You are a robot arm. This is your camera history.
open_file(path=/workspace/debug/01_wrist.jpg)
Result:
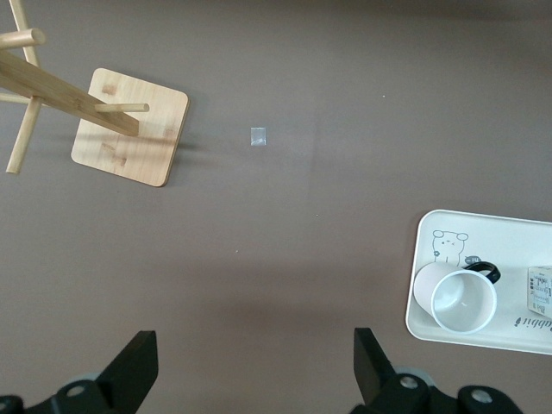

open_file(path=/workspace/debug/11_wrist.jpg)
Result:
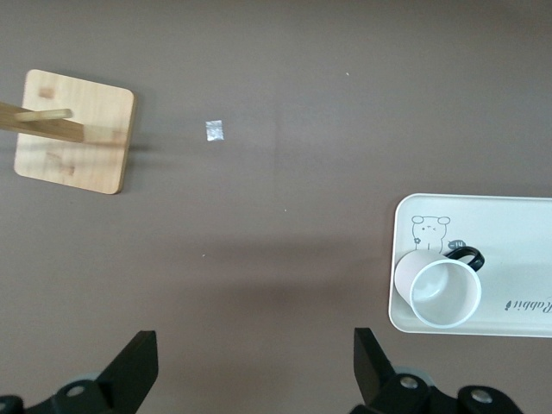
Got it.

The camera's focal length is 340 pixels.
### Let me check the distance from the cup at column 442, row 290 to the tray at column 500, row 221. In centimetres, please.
Approximately 13.9 centimeters

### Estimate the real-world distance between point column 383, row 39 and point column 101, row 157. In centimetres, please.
Approximately 45.7 centimeters

